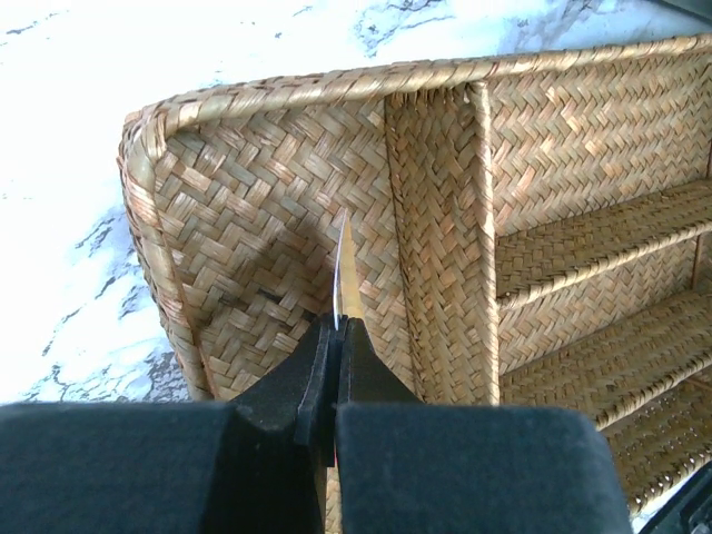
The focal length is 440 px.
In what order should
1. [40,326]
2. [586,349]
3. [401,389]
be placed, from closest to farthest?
[401,389] → [40,326] → [586,349]

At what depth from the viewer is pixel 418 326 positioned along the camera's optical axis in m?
0.205

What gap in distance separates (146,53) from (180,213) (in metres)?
0.053

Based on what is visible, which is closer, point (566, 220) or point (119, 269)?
point (119, 269)

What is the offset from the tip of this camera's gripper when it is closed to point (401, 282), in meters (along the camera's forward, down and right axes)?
(0.060, -0.014, 0.026)

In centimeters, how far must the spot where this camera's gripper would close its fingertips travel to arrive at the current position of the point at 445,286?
4.9

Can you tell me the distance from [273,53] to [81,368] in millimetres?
136

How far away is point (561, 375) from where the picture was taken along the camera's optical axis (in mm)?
251

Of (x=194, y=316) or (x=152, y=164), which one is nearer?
(x=152, y=164)

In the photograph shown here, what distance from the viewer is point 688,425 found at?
0.308 m

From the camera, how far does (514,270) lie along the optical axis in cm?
19.1

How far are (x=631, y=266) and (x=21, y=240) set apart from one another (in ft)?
1.070

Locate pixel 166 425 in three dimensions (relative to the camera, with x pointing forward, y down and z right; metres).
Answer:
(0.032, 0.011, -0.014)

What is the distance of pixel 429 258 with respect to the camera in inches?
7.09

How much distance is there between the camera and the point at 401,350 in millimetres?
220

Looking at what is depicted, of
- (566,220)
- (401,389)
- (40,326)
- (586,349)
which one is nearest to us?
(401,389)

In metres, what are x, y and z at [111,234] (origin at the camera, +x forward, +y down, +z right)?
(0.153, -0.014, -0.088)

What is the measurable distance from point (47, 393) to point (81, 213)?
0.068m

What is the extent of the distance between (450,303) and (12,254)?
0.154 m

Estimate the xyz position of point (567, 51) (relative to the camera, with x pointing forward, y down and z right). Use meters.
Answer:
(0.147, -0.075, 0.071)

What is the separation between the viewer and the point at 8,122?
0.435 feet

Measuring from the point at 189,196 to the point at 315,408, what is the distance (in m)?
0.113

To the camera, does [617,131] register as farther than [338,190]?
Yes

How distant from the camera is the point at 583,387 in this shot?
0.238 metres

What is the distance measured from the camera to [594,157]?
0.809 feet

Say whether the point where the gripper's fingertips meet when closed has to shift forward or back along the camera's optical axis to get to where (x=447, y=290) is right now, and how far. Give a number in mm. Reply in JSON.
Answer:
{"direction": "forward", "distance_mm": 24}

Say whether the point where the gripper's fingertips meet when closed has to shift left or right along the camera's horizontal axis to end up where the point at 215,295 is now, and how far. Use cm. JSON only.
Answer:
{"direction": "left", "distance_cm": 5.0}
